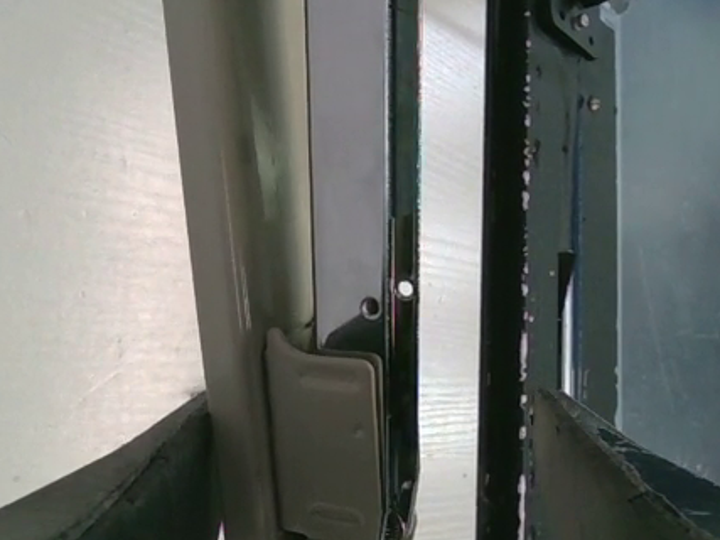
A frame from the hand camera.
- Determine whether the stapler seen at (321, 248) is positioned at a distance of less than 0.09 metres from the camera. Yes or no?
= no
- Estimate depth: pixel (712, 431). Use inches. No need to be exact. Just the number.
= 25
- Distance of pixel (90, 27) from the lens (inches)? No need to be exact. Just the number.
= 9
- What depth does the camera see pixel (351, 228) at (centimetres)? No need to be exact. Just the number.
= 12
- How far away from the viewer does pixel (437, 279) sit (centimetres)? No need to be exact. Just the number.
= 36
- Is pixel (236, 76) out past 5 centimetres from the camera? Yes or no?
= yes
